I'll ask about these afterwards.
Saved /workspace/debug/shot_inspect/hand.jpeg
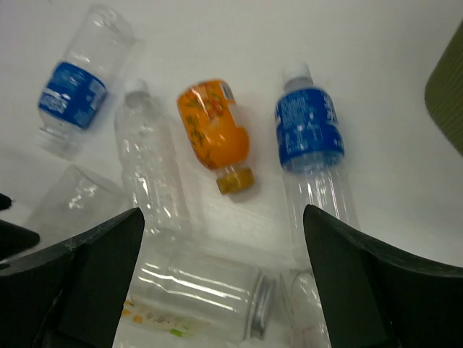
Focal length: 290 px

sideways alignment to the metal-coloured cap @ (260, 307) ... 28mm to the right
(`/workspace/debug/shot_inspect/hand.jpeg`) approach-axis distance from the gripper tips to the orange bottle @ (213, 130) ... 140mm
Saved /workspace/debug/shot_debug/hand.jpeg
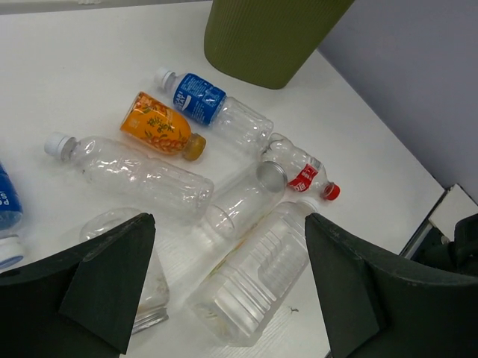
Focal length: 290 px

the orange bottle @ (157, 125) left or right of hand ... left
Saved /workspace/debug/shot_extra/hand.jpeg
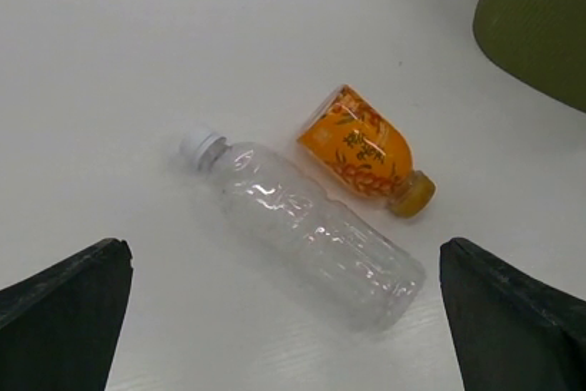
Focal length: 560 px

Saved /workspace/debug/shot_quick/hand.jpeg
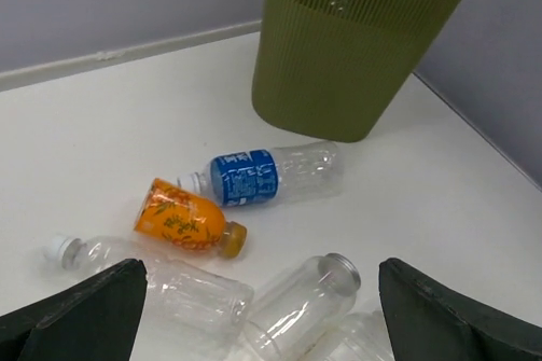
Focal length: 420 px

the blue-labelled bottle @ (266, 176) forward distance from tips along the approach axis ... 276mm
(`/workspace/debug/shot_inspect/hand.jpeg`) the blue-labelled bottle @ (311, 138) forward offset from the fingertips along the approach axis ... 115mm
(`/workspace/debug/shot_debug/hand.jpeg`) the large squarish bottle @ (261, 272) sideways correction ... 29mm to the right
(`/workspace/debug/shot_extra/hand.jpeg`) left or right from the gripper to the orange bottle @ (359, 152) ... right
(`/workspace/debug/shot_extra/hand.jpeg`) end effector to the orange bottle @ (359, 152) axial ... 215mm
